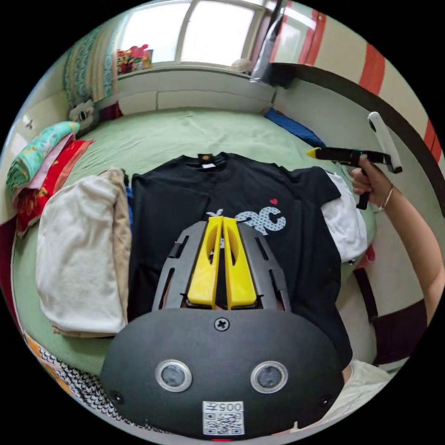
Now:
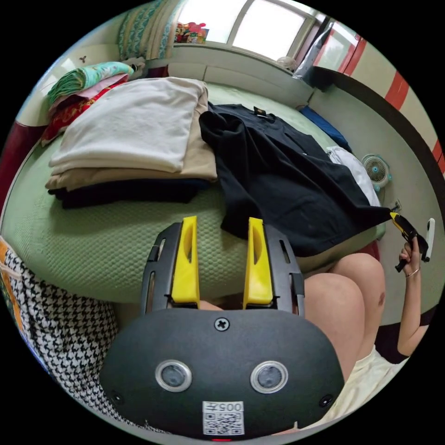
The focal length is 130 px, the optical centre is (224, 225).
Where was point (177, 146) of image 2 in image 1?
[113, 308]
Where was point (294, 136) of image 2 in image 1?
[252, 178]
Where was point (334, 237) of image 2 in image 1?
hidden
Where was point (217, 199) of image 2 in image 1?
hidden
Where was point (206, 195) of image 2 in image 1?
hidden
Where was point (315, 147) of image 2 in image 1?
[281, 183]
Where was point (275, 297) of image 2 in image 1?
on the gripper
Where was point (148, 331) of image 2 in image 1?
on the gripper
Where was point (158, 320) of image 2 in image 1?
on the gripper
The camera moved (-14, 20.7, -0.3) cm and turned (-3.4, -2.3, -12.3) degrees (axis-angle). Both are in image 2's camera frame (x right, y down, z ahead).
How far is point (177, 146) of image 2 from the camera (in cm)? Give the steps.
Same point in image 1: (113, 308)
Lens distortion: too large to triangulate
Depth ≈ 16.6 cm
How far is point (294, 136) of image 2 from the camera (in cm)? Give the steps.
Same point in image 1: (252, 178)
Lens distortion: too large to triangulate
Depth ≈ 41.3 cm
